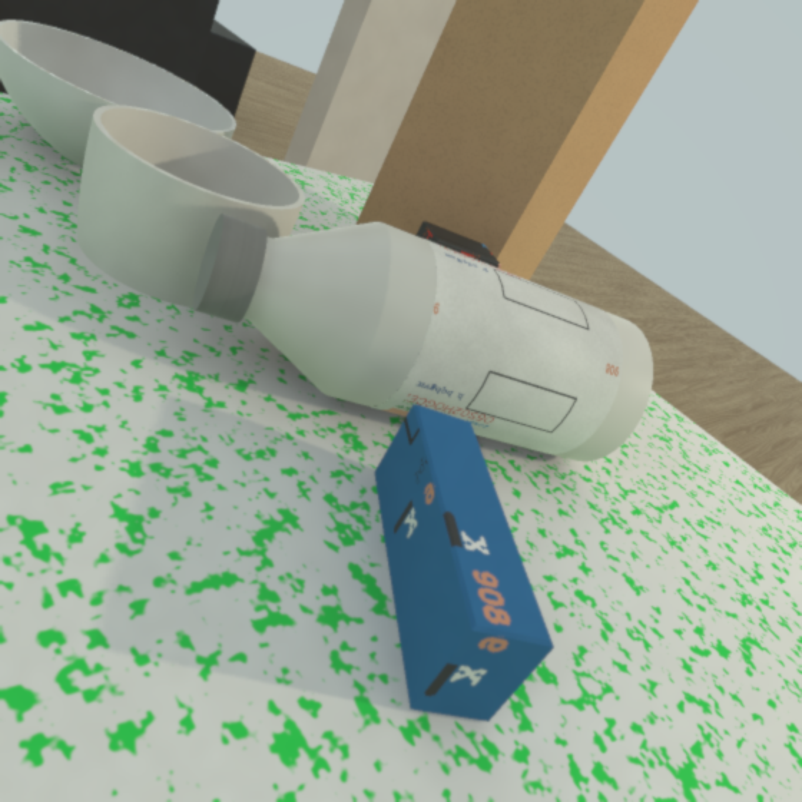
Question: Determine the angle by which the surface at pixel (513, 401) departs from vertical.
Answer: 1°

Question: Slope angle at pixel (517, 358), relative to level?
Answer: 63°

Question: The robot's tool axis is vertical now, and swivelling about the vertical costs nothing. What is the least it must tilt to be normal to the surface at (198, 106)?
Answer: 79°

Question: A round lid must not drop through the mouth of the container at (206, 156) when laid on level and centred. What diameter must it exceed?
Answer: 7.0 cm

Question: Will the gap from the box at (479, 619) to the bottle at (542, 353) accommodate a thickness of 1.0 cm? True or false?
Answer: true

